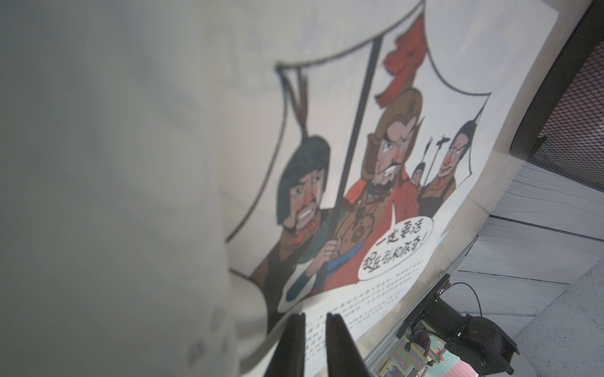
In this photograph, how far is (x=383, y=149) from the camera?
0.074 metres

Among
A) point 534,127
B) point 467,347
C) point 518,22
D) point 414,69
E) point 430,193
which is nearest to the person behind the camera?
point 414,69

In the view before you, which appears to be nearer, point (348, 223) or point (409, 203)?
point (348, 223)

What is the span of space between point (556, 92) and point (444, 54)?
0.716 ft

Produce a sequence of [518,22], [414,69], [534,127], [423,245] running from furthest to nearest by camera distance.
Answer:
[534,127] > [423,245] > [518,22] > [414,69]

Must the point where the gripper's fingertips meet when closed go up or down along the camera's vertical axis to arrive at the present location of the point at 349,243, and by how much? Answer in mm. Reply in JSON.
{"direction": "up", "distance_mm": 30}

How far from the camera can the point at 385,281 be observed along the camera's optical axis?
0.520 feet

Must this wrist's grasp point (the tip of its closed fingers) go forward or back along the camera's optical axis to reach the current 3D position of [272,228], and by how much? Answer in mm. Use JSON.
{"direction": "back", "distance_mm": 30}

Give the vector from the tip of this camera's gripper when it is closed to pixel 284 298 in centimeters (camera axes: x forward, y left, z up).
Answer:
(-0.8, 0.9, 1.1)

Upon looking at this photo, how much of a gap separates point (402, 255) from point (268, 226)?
12.0 cm

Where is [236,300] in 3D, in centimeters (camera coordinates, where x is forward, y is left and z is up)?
(7.1, 2.4, -3.3)

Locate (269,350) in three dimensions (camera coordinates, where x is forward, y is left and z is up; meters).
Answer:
(0.096, 0.017, -0.066)

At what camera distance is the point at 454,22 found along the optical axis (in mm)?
62

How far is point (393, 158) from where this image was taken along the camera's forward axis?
0.080m

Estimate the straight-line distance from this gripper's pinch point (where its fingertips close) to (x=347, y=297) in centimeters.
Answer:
4.3

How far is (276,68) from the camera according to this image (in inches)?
1.73

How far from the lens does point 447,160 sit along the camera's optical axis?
0.108 m

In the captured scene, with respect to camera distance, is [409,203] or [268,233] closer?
[268,233]

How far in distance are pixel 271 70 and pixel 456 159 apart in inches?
4.55

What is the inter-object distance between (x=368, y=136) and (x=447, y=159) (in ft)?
0.221

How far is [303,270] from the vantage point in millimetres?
86

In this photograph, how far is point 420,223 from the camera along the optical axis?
13.7 centimetres

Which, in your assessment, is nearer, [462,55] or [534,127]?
[462,55]

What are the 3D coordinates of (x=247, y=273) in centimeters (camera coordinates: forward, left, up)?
(6.9, 1.9, -2.4)

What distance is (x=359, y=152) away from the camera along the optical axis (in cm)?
6.8

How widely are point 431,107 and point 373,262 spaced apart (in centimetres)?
8.2
